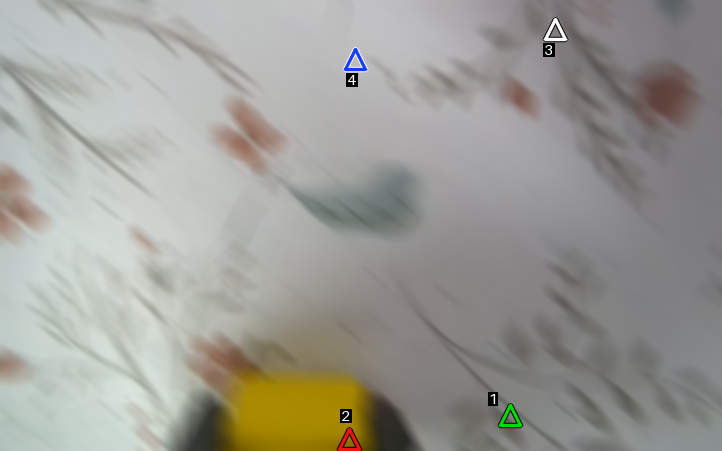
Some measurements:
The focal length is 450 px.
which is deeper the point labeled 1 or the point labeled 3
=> point labeled 1
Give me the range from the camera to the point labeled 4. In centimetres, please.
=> 9.3
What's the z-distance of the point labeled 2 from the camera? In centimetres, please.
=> 8.6
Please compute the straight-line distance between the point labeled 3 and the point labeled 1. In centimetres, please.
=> 8.2
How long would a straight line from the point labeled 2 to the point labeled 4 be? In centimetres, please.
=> 6.9
